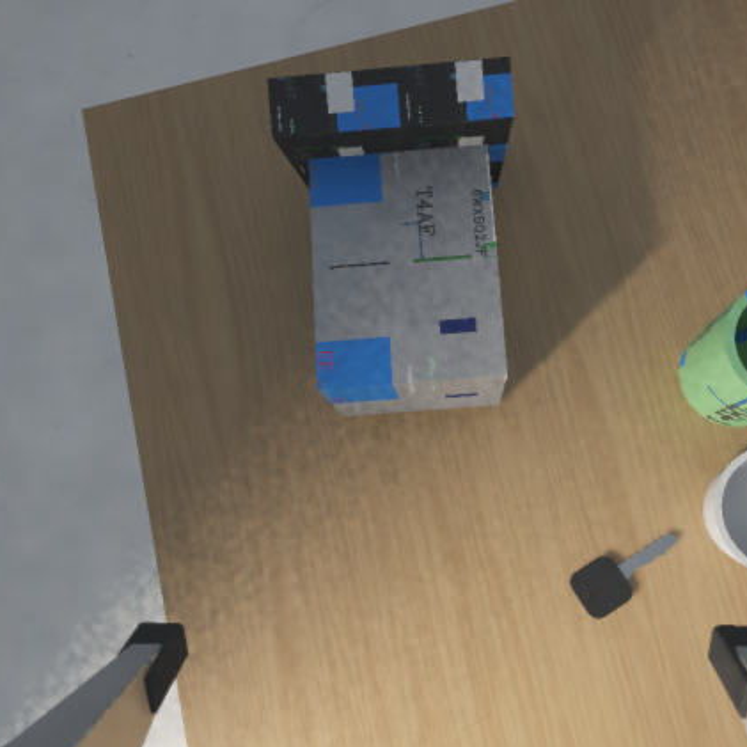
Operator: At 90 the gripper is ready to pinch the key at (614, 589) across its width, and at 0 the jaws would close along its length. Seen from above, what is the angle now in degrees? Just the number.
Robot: 32
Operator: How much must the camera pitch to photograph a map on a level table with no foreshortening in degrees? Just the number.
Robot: 16
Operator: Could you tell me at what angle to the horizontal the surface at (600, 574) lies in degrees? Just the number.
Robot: 0
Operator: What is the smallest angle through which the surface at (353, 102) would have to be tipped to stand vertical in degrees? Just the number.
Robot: 77
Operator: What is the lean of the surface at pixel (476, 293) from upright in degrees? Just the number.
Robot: 90
